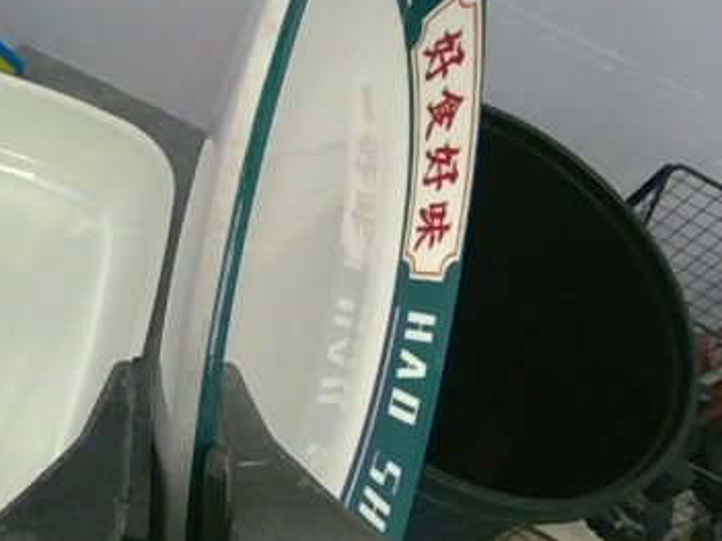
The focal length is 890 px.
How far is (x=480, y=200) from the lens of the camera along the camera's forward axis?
0.547 meters

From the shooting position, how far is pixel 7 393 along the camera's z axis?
1.906ft

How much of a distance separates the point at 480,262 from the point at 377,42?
0.359 metres

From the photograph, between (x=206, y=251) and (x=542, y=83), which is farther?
(x=542, y=83)

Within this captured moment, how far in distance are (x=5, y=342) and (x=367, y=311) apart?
42.4 cm

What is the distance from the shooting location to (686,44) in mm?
660

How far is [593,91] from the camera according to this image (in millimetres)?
700

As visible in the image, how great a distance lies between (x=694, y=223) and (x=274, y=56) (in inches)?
27.67

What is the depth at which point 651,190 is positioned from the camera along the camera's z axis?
2.123ft

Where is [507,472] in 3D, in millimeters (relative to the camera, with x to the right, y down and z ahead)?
(82, 118, 543)

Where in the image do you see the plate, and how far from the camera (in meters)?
(328, 200), 0.223 meters

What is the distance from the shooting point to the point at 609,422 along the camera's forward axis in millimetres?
496

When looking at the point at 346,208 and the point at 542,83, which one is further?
the point at 542,83

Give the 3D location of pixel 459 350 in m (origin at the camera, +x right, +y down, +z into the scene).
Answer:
(0.061, 0.052, 0.602)

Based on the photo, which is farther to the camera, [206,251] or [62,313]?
[62,313]

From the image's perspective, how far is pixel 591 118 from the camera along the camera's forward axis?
0.718 meters

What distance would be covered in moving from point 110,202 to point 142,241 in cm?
6.3

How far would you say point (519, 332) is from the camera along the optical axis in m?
0.573
